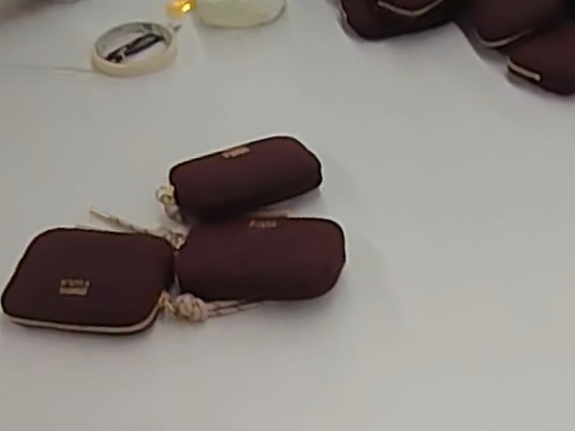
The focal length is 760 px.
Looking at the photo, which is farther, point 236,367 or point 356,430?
point 236,367

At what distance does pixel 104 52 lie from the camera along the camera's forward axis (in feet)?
2.65

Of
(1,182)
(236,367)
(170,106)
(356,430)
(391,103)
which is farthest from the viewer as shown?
(1,182)

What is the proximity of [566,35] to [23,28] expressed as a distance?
0.59 m

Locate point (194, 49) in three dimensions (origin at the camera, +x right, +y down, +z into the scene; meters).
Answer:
(-0.107, -0.192, 0.883)

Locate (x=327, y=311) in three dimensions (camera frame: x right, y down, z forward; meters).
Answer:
(0.027, 0.066, 0.519)

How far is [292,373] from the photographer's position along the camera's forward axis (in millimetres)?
497

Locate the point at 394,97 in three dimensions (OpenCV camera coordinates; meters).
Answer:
(0.107, -0.118, 0.759)

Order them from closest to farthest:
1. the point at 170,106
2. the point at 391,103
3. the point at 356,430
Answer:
1. the point at 356,430
2. the point at 391,103
3. the point at 170,106

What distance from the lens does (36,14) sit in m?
0.89

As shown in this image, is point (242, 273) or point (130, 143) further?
point (130, 143)

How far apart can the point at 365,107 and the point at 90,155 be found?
1.114 feet

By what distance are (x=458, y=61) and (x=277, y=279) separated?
34.9 centimetres

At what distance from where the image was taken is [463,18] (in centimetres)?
78.6

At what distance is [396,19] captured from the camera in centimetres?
79.3

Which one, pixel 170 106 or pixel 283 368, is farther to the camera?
pixel 170 106

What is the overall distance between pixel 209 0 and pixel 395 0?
0.681 ft

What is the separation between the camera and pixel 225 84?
80.8cm

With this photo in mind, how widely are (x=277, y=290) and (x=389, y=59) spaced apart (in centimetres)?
35.8

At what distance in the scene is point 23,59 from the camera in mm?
812

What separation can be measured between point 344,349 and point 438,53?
39.1cm

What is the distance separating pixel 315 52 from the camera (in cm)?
84.4

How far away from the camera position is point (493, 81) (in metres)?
0.73
